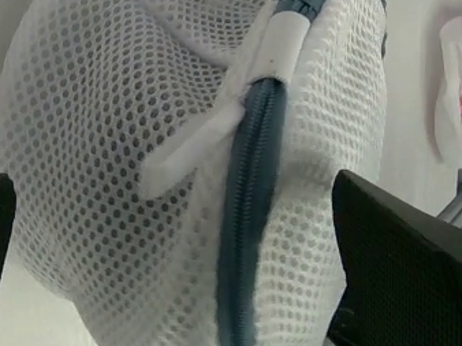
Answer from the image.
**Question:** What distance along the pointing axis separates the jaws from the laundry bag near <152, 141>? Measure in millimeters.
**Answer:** Around 6 mm.

